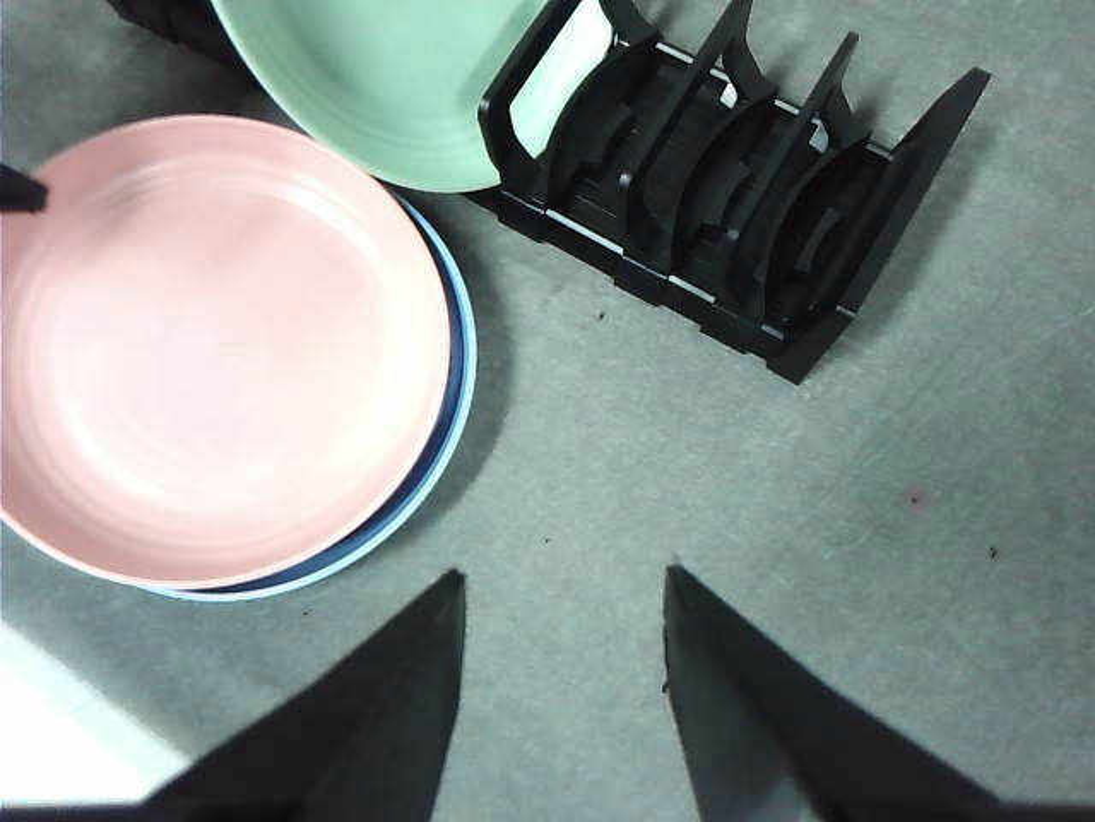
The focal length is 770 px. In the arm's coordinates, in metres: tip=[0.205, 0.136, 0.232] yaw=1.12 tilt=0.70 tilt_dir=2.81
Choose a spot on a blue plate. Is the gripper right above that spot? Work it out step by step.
Blue plate: at (438, 449)
Spot straight below the gripper: (606, 642)
Error right in the picture ~ -0.070 m
Error up in the picture ~ 0.076 m
Picture right, in the arm's axes = (cos(yaw), sin(yaw)) = (cos(1.12), sin(1.12)) = (0.436, 0.900)
Picture up, in the arm's axes = (-sin(yaw), cos(yaw)) = (-0.900, 0.436)
Move = error right * picture right + error up * picture up = -0.070 * (0.436, 0.900) + 0.076 * (-0.900, 0.436) = (-0.099, -0.030) m
Target = tip + move = (0.205, 0.136) + (-0.099, -0.030) = (0.106, 0.106) m
Length of the move = sqrt((-0.099)**2 + (-0.030)**2) = 0.103 m
Lined up (within 0.02 m)? 0.103 >= 0.02, so no
